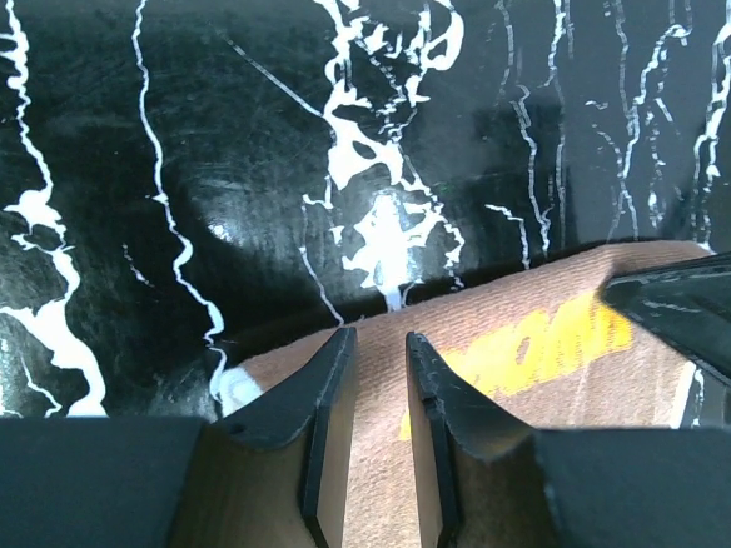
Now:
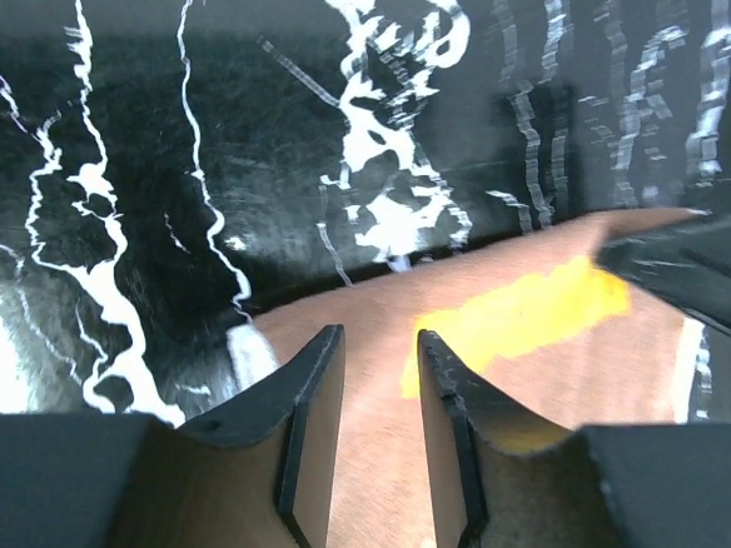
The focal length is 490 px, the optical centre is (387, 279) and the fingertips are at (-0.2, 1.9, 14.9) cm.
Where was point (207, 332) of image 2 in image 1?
[176, 373]
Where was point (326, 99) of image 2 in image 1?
[308, 108]
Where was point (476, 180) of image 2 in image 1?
[470, 194]
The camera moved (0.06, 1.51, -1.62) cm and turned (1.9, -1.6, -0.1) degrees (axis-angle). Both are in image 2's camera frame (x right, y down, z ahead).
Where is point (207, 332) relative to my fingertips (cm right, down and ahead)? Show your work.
In image 1: (176, 373)
Lens distortion: small
Without the rotation = (176, 373) rotated by (-1.9, 1.6, 0.1) degrees = (190, 388)
Parallax in y = 388 − 332 = 56 px
Pixels from centre = 388 − 279 = 109 px
Depth = (focal length × move down − pixels from centre × move ahead) / parallax = (490 × 1.51 − 109 × (-1.62)) / 56 = (739.9 − (-176.58)) / 56 = 916.48 / 56 = 16.4 cm
Right of the camera = (x − centre x) × depth / focal length = (207 − 387) × 16.4 / 490 = -6.0 cm
Down from the camera = (y − centre y) × depth / focal length = (332 − 279) × 16.4 / 490 = 1.8 cm
From the fingertips = (right, down, depth) − fingertips = (-6.0, 1.8, 16.4) − (-0.2, 1.9, 14.9) = (-5.8, -0.1, 1.5) cm
Between the fingers? no
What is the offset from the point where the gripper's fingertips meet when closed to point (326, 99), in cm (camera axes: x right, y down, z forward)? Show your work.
In image 1: (308, 108)
Lens distortion: small
Without the rotation = (308, 108) rotated by (-1.9, 1.6, 0.1) degrees = (323, 127)
Parallax in y = 127 − 99 = 28 px
Pixels from centre = 127 − 279 = -152 px
Depth = (focal length × move down − pixels from centre × move ahead) / parallax = (490 × 1.51 − (-152) × (-1.62)) / 28 = (739.9 − 246.24) / 28 = 493.66 / 28 = 17.6 cm
Right of the camera = (x − centre x) × depth / focal length = (326 − 387) × 17.6 / 490 = -2.2 cm
Down from the camera = (y − centre y) × depth / focal length = (99 − 279) × 17.6 / 490 = -6.5 cm
From the fingertips = (right, down, depth) − fingertips = (-2.2, -6.5, 17.6) − (-0.2, 1.9, 14.9) = (-2.0, -8.4, 2.7) cm
Between the fingers? no
